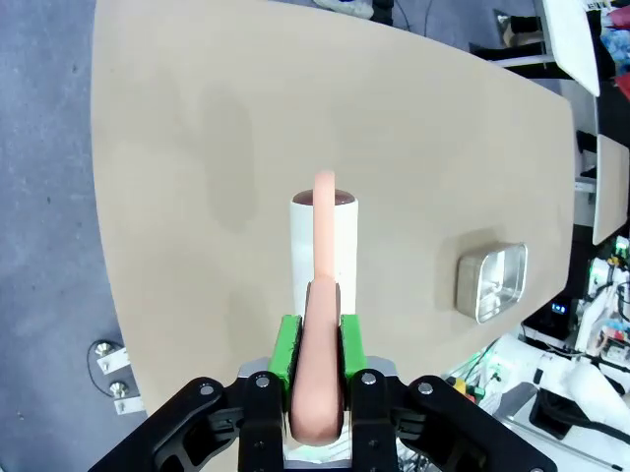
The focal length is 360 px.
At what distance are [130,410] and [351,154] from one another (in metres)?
1.180

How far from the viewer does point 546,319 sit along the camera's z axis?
2.260 m

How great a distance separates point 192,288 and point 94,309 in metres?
0.922

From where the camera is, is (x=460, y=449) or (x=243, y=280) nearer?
(x=460, y=449)

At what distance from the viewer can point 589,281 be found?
1560 millimetres

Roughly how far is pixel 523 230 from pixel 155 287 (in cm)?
74.4

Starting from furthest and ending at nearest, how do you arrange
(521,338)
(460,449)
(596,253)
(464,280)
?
(596,253) > (521,338) > (464,280) > (460,449)

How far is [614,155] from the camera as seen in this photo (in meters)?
1.598

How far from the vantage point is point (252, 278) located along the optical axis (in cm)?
39.5

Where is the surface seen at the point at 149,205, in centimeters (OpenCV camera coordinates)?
(-16.2, -3.6, 32.5)

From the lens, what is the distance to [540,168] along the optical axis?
73.6 cm

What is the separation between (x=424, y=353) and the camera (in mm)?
584

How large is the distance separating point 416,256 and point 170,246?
1.168ft

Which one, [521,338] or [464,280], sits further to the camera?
[521,338]

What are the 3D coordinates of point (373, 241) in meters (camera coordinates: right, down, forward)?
(0.080, 0.000, 0.480)

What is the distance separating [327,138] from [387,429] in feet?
1.233

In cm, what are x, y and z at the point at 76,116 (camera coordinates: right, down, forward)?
(-76.4, -40.1, 91.9)

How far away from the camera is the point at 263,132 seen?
375 millimetres

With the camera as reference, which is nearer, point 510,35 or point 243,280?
point 243,280

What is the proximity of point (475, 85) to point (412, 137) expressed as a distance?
208mm

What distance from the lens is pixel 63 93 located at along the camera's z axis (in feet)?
2.893

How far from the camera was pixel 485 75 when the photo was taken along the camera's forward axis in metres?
0.570

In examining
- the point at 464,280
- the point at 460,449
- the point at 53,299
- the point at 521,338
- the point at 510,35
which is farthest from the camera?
the point at 510,35
